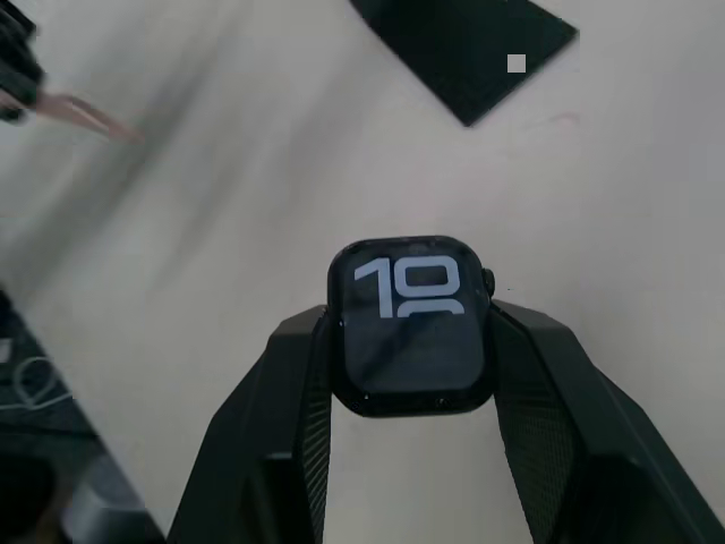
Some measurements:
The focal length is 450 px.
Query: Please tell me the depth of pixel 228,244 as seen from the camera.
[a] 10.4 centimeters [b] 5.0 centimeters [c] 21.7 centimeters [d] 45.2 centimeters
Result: [c]
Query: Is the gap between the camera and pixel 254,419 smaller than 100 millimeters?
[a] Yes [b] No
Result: [a]
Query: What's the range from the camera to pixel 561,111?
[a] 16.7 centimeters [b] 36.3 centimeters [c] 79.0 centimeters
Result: [a]
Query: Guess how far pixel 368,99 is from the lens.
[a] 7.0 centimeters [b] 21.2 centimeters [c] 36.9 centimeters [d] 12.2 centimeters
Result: [b]
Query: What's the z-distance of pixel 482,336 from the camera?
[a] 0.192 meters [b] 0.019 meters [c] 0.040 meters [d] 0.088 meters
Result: [d]
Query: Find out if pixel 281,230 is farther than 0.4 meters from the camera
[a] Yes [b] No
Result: [b]
